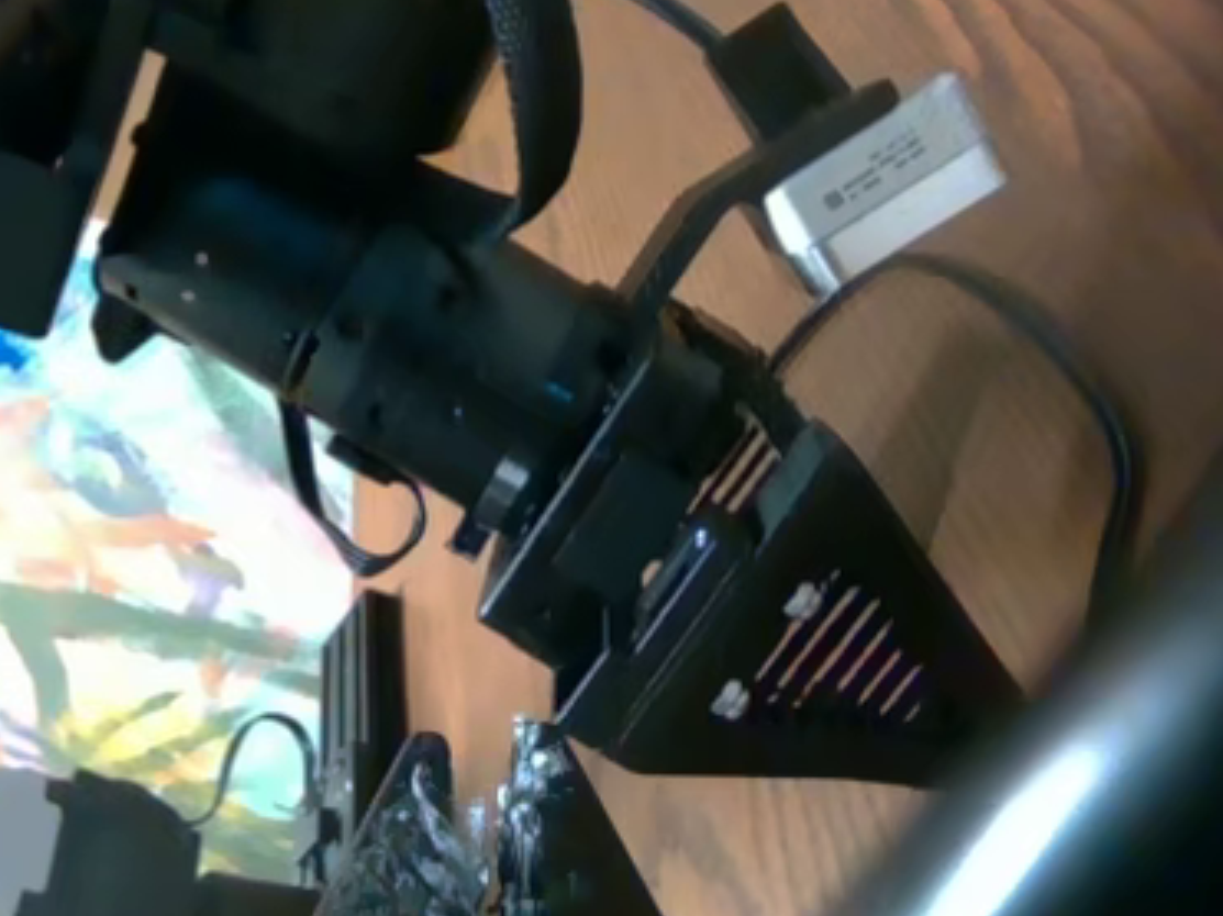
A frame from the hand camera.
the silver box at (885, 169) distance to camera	19.8 cm.
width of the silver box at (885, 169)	2.3 cm.
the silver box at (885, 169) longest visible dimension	4.2 cm.
